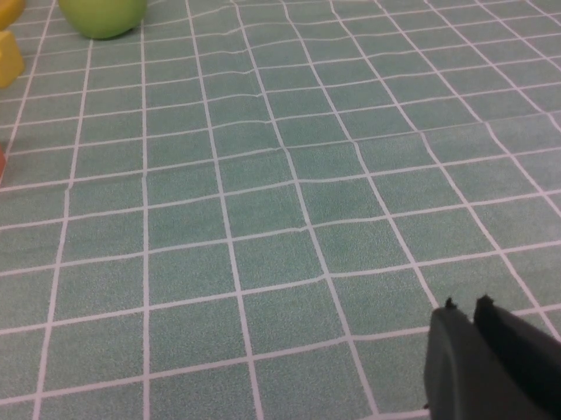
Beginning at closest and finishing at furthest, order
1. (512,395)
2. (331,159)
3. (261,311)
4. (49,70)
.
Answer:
(512,395) → (261,311) → (331,159) → (49,70)

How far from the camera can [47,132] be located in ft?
1.290

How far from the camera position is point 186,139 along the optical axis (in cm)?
38.1

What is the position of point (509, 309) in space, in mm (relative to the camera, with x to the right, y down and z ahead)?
(112, 49, 265)

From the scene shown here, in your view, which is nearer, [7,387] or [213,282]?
[7,387]

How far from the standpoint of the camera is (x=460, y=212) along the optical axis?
316 mm

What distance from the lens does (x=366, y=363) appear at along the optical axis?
0.244 meters

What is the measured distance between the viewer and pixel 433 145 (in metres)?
0.364

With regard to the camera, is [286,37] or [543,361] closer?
[543,361]

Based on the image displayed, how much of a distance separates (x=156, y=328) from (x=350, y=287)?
101 mm

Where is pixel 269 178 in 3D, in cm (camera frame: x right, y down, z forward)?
(-0.7, -2.1, 34.5)

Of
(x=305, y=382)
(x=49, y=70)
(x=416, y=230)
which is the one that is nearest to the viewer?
(x=305, y=382)

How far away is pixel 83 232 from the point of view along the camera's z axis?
0.313m

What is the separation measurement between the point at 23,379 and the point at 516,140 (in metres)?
0.328

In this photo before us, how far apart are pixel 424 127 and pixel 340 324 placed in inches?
7.11

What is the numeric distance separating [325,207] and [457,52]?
0.223 metres

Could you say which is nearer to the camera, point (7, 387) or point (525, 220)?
point (7, 387)

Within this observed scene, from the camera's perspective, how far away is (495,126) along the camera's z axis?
1.235ft

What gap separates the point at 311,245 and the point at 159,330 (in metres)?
0.095

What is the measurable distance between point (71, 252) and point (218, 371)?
120mm

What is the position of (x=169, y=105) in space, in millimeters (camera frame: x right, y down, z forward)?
(-88, -83, 416)

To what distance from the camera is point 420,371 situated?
0.240 meters

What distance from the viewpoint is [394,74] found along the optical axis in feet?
1.427
